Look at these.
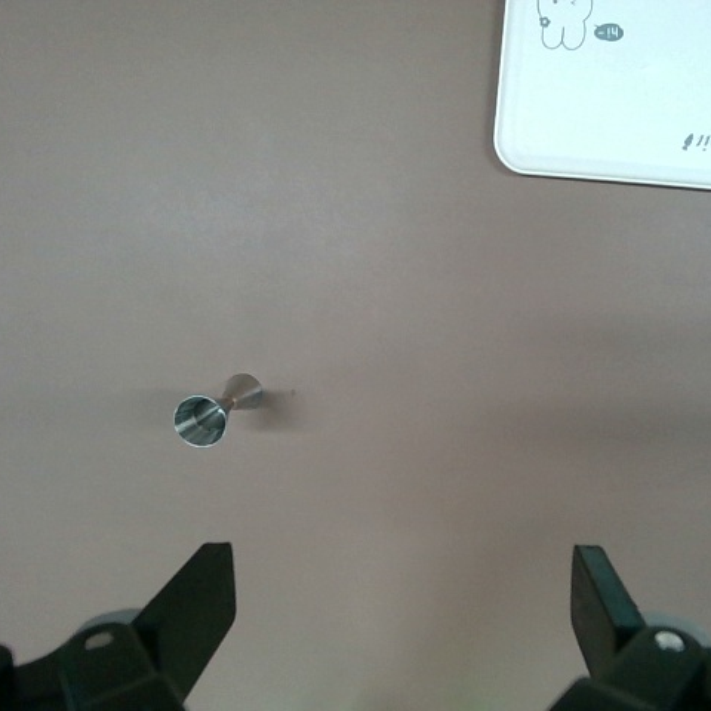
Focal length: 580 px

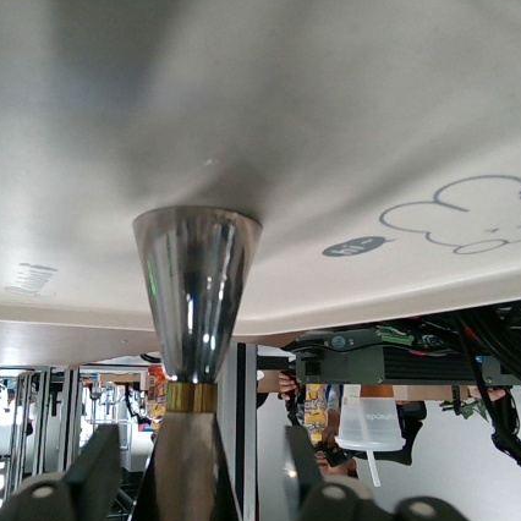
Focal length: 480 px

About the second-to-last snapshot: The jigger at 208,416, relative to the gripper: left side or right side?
Left.

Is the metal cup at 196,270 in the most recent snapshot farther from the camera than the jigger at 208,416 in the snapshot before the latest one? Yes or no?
No.

